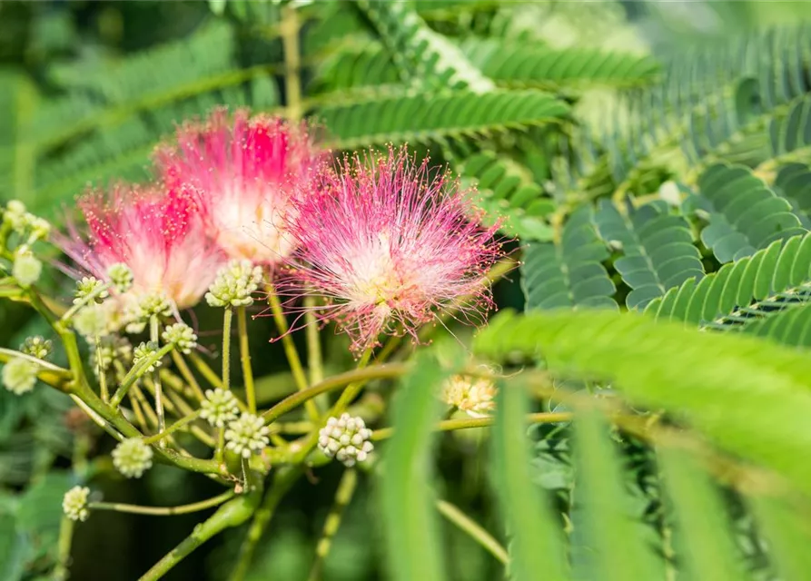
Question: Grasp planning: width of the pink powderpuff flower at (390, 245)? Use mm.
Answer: 46 mm

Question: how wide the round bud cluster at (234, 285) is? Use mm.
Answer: 14 mm

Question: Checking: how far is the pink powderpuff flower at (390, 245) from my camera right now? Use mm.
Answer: 259 mm

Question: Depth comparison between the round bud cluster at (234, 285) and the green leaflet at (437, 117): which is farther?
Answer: the green leaflet

